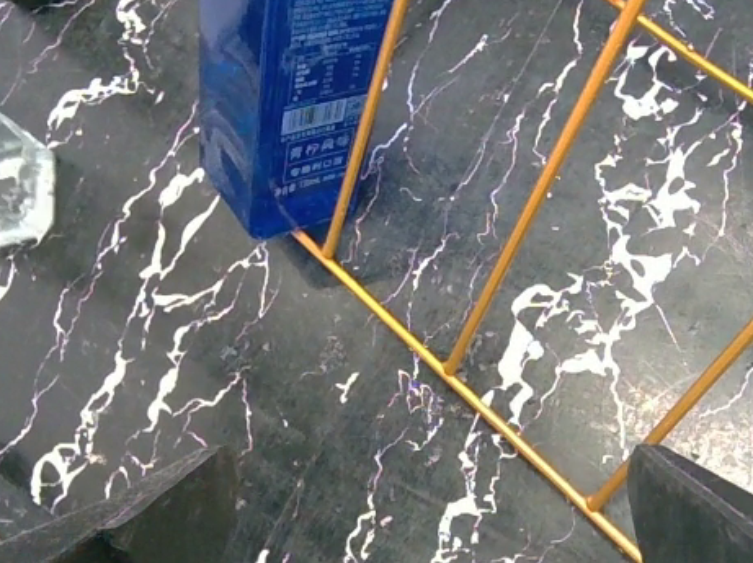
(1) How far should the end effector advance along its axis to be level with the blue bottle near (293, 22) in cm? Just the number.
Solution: 17.4
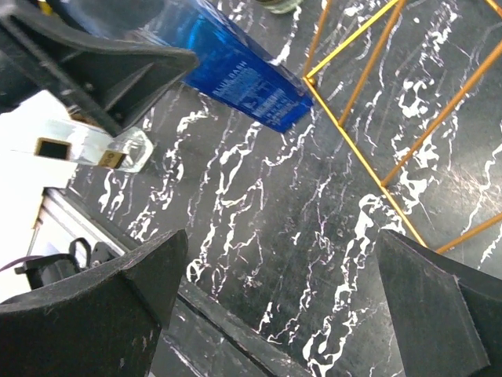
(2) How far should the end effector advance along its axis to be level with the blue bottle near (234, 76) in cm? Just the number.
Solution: 20.3
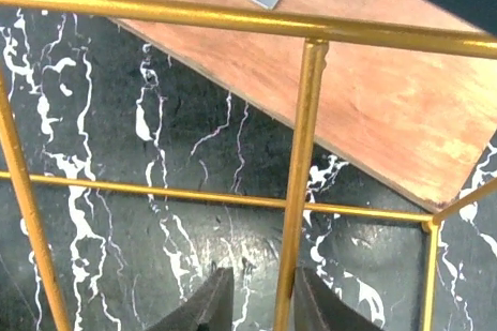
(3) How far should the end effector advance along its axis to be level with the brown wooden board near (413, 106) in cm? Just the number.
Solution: 16.0
